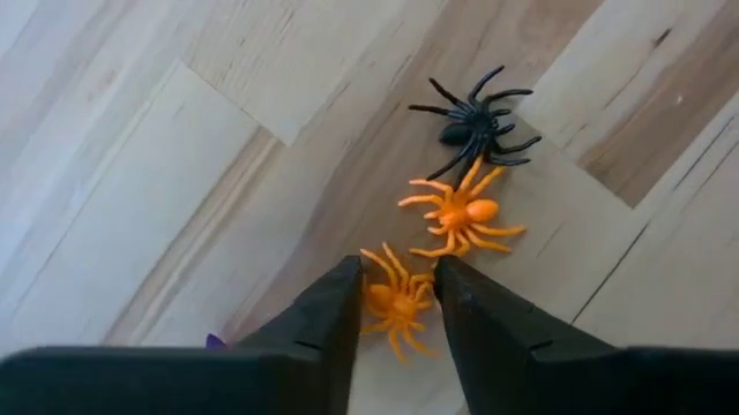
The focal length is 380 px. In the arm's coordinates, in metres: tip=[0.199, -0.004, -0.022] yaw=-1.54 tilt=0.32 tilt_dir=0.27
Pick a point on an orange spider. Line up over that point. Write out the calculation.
Orange spider: pixel (396, 302)
Spot straight below the gripper: (406, 275)
Error right in the picture ≈ -0.002 m
Error up in the picture ≈ -0.006 m
Picture right, in the arm's axes = (cos(yaw), sin(yaw)) = (cos(-1.54), sin(-1.54)) = (0.031, -1.000)
Picture up, in the arm's axes = (-sin(yaw), cos(yaw)) = (1.000, 0.031)
Move = error right · picture right + error up · picture up = -0.002 · (0.031, -1.000) + (-0.006) · (1.000, 0.031) = (-0.006, 0.002) m
Goal = tip + move = (0.199, -0.004) + (-0.006, 0.002) = (0.193, -0.002) m
Distance to move = √((-0.006)² + 0.002²) = 0.006 m
Lined up to begin with (within 0.02 m)? 0.006 < 0.02, so yes
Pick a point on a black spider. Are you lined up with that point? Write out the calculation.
Black spider: pixel (476, 115)
Spot straight below the gripper: (406, 275)
Error right in the picture ≈ 0.018 m
Error up in the picture ≈ 0.044 m
Picture right, in the arm's axes = (cos(yaw), sin(yaw)) = (cos(-1.54), sin(-1.54)) = (0.031, -1.000)
Picture up, in the arm's axes = (-sin(yaw), cos(yaw)) = (1.000, 0.031)
Move = error right · picture right + error up · picture up = 0.018 · (0.031, -1.000) + 0.044 · (1.000, 0.031) = (0.045, -0.017) m
Goal = tip + move = (0.199, -0.004) + (0.045, -0.017) = (0.244, -0.021) m
Distance to move = √(0.045² + (-0.017)²) = 0.048 m
Lined up (within 0.02 m)? 0.048 ≥ 0.02, so no
